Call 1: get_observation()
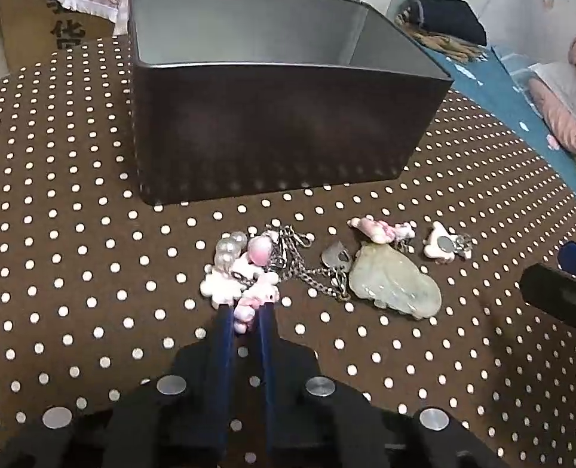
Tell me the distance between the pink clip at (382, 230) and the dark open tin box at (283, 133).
approx. 60mm
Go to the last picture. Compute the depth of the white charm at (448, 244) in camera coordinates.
approx. 176mm
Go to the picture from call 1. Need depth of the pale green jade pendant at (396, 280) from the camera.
approx. 148mm
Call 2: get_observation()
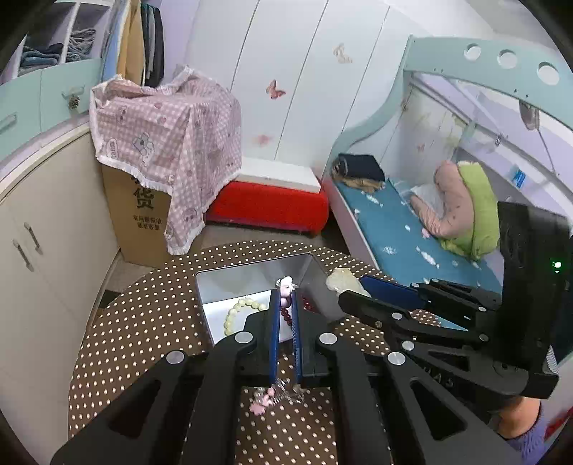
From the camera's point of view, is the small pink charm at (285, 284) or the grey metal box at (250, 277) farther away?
the grey metal box
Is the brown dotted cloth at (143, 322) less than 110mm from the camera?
no
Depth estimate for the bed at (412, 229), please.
approx. 1193mm
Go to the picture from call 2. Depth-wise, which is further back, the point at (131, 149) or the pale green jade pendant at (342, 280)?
the point at (131, 149)
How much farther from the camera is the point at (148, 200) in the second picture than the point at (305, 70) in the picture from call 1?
676mm
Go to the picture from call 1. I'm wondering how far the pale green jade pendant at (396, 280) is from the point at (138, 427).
approx. 115mm
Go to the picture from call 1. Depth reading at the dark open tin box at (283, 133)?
approx. 146mm
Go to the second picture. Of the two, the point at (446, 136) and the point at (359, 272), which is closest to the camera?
the point at (359, 272)
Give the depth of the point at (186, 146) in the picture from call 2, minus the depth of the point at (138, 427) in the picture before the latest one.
573mm
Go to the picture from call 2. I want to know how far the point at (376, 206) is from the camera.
approx. 1277mm
